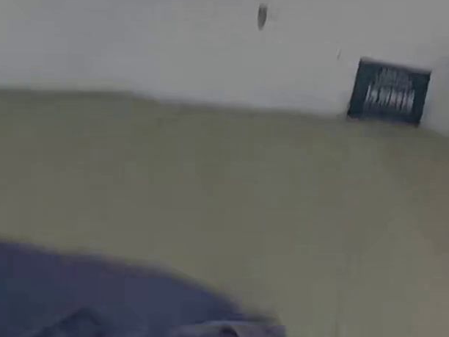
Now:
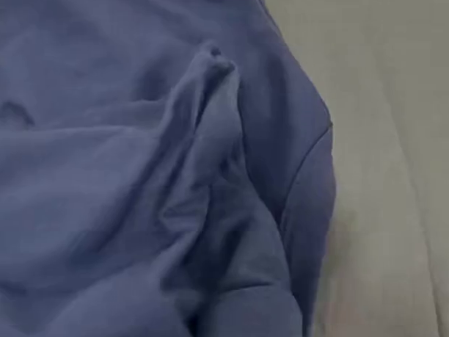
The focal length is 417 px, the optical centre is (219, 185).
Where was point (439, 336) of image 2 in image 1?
out of view
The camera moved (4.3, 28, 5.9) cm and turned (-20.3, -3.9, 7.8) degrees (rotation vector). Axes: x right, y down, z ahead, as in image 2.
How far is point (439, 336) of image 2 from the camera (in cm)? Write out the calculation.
In image 1: out of view, so can't triangulate
Depth ≈ 13.2 cm
